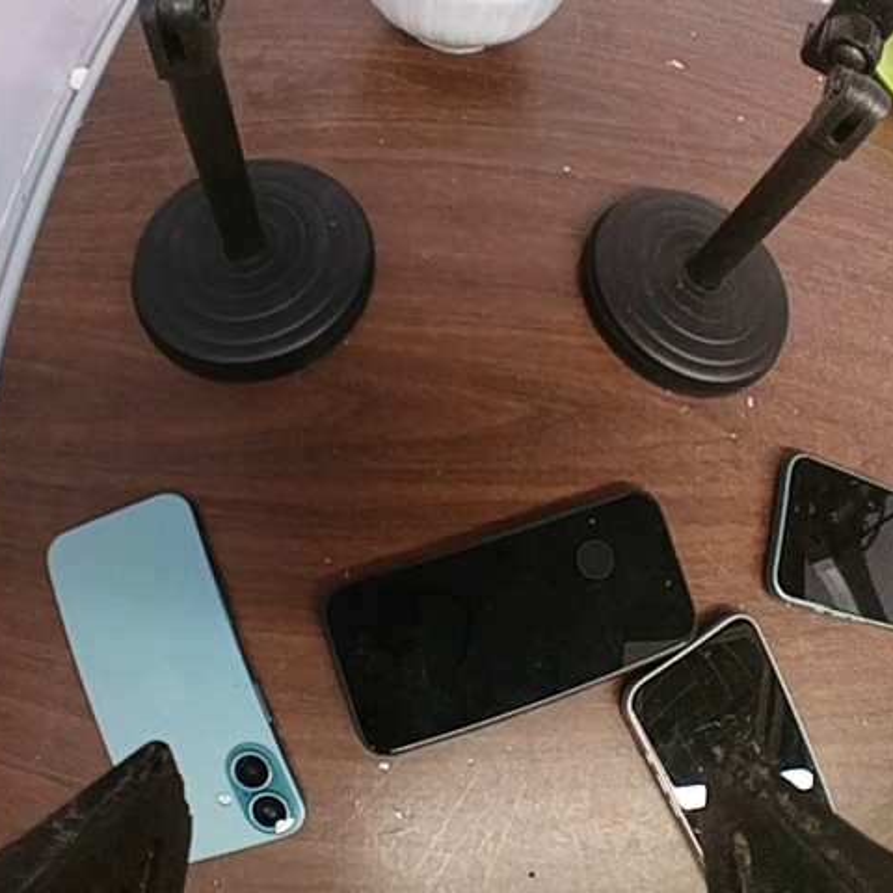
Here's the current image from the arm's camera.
For the TCP to aim directly at the white bowl seen at (x=453, y=26), the required in-plane correction is 0 cm right and 18 cm up.
The Euclidean distance from the gripper fingertips to the black phone seen at (x=866, y=553) is 27 cm.
